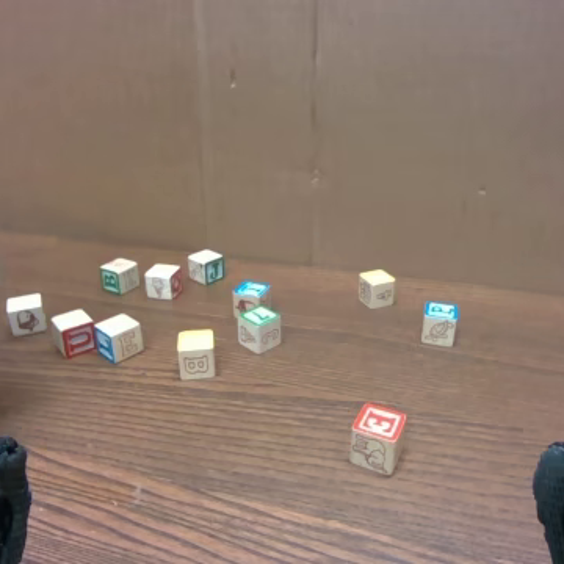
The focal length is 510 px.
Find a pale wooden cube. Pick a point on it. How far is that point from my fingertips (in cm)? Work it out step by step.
Where the fingertips would meet: at (291, 466), depth ≈ 9.5 cm
Pale wooden cube: at (379, 423), depth ≈ 33.5 cm
Ahead = object depth - fingertip depth = 33.5 - 9.5 = 24.0 cm
Right of the fingertips ≈ 5.7 cm
Down from the fingertips ≈ 6.0 cm
Total distance = sqrt(ahead^2 + right^2 + down^2) = sqrt(24.0^2 + 5.7^2 + 6.0^2) = 25.4 cm
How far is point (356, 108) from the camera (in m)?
0.57
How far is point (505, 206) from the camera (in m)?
0.56
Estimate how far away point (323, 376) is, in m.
0.44
